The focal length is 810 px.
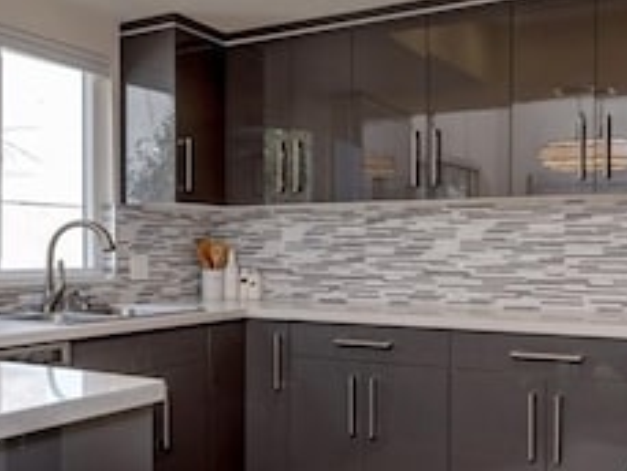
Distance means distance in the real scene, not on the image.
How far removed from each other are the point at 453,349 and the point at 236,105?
5.26 ft

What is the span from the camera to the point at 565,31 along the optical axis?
325 cm

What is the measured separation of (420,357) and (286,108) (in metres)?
1.35

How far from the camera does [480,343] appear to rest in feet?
10.1

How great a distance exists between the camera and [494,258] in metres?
3.63

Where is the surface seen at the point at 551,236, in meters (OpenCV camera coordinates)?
(0.99, 0.01, 3.53)

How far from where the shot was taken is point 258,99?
3.87 metres

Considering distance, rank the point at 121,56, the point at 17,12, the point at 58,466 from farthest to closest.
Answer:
the point at 121,56, the point at 17,12, the point at 58,466

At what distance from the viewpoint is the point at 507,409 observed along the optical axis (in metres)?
3.01

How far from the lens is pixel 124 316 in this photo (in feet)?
9.81

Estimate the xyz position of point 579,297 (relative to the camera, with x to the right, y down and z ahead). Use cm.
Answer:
(109, 26, 348)

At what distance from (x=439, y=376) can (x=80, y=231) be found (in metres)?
1.66

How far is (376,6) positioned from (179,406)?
6.22 feet

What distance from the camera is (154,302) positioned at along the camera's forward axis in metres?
3.74

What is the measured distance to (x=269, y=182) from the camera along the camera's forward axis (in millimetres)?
3807

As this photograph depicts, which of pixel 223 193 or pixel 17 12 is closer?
pixel 17 12

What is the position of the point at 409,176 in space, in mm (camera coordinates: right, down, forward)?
(392, -243, 3501)

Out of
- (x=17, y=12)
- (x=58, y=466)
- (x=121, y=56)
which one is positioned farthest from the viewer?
(x=121, y=56)

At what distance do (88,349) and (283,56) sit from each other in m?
1.81

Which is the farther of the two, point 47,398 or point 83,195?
point 83,195

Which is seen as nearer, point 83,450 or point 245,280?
point 83,450

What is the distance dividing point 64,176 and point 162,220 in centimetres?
60

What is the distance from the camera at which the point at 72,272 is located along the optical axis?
343 centimetres
